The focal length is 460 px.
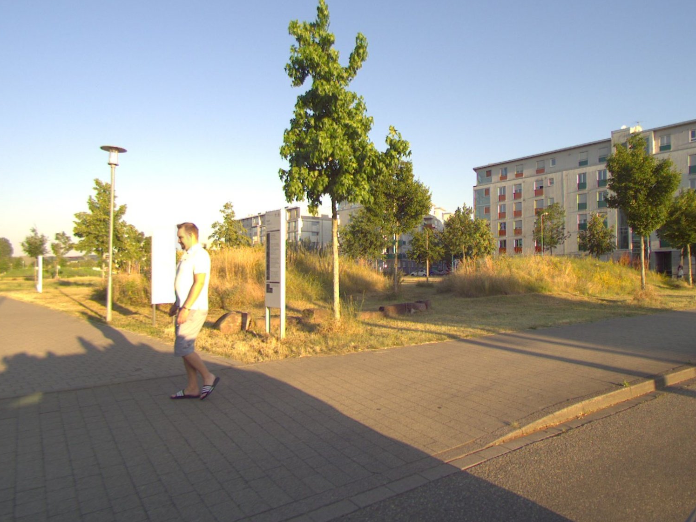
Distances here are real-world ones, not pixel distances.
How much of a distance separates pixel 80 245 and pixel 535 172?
63306 mm

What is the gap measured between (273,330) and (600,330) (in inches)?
248

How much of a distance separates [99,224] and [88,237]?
3.19 feet

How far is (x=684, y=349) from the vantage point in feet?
23.5

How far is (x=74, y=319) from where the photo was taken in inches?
447

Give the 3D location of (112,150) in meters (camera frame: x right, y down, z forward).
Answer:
(-5.95, -2.70, 11.81)

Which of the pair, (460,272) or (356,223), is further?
(356,223)

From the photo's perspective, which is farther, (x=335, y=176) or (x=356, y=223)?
(x=356, y=223)

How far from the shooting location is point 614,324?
9.82m

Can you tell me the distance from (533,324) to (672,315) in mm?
4593

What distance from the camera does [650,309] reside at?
1259cm

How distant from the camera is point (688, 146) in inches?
2158

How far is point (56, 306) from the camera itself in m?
15.4

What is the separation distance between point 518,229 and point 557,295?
60.4 m

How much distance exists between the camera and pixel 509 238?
244ft

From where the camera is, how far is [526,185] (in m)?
73.1

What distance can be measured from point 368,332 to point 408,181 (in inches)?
485

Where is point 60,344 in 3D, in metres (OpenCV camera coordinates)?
(-4.55, 1.28, 7.41)

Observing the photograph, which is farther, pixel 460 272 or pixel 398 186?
pixel 460 272

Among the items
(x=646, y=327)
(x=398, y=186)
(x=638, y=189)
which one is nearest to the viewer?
(x=646, y=327)

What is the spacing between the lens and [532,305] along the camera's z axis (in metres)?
14.2

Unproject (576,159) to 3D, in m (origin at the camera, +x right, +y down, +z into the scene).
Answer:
(33.08, -14.01, 66.18)

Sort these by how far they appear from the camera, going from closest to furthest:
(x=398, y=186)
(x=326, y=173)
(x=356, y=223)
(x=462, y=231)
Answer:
(x=326, y=173) → (x=398, y=186) → (x=462, y=231) → (x=356, y=223)
